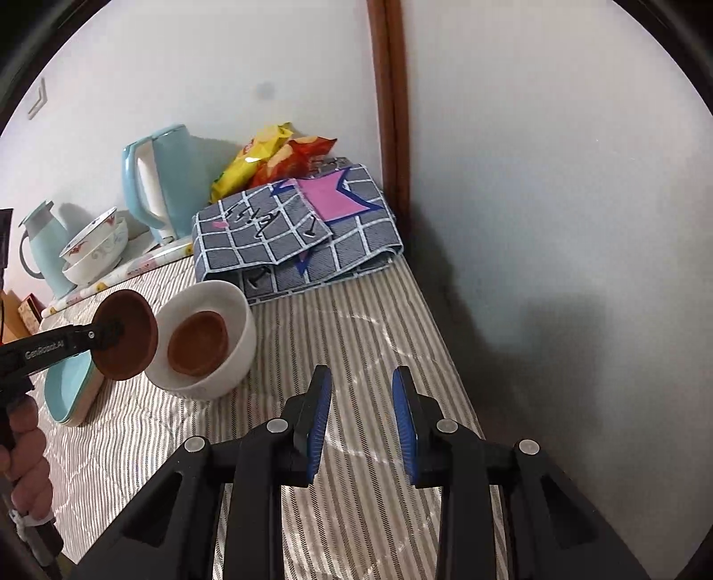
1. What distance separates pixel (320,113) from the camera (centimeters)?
45.0 cm.
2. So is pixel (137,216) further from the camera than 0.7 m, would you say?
No.
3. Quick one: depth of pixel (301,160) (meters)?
0.367 m.
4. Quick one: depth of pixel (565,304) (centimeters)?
21.4 cm.
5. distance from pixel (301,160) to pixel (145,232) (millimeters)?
442 mm.
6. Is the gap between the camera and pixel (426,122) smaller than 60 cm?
Yes.
